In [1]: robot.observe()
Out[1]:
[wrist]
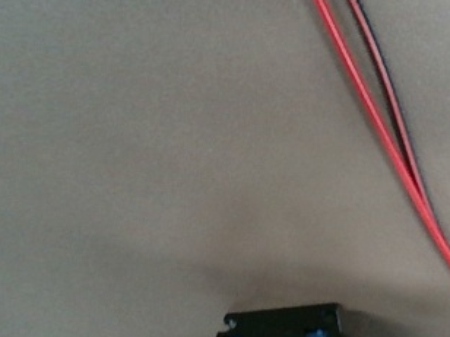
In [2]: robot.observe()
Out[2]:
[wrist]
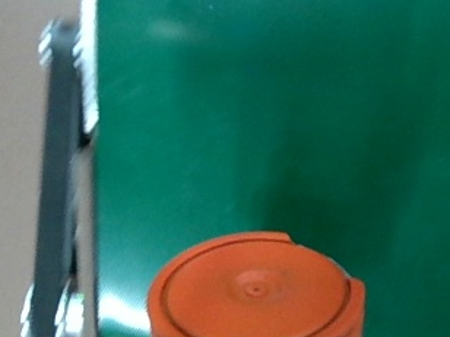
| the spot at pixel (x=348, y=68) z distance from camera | 18.4 cm. |
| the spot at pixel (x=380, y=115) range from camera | 18.7 cm. |
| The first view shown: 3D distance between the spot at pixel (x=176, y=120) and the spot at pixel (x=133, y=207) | 2.8 cm. |
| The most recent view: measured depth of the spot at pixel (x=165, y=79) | 19.2 cm. |
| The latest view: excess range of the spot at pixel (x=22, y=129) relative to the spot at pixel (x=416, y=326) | 6.5 cm. |
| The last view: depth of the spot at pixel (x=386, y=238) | 20.0 cm. |
